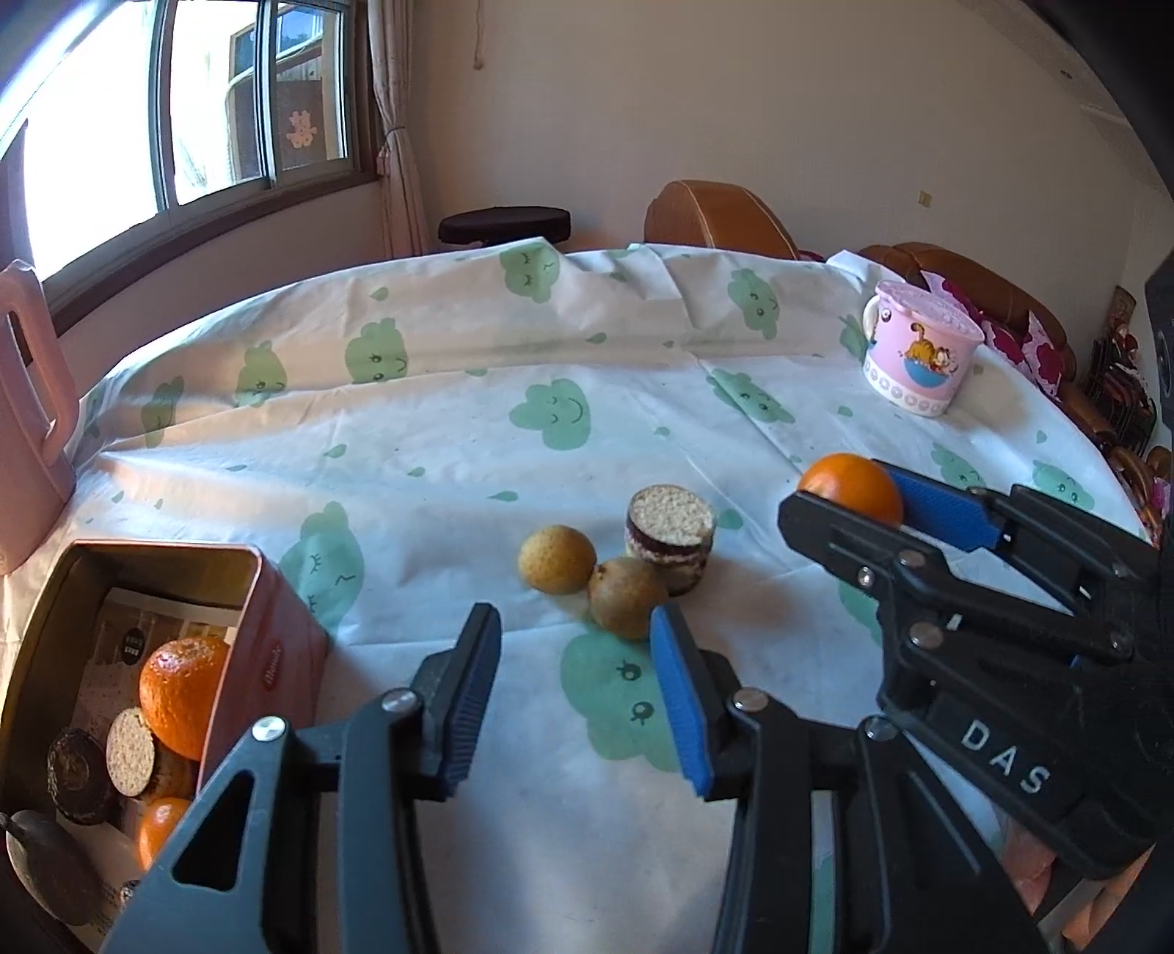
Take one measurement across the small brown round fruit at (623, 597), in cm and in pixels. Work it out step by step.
Real size ≈ 2.5 cm
Endpoints: (606, 629), (643, 562)
Apparent size = √((643 - 606)² + (629 - 562)²) = 77 px
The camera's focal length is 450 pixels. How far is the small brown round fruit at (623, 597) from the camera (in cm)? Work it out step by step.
Distance from the camera = focal length × real size / apparent size = 450 × 2.5 / 77 = 14.6 cm
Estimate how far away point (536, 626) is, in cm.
15.2
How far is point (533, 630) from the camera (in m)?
0.15
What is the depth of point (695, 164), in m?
1.73
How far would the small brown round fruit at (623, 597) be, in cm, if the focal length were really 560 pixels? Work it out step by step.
Distance from the camera = focal length × real size / apparent size = 560 × 2.5 / 77 = 18.2 cm
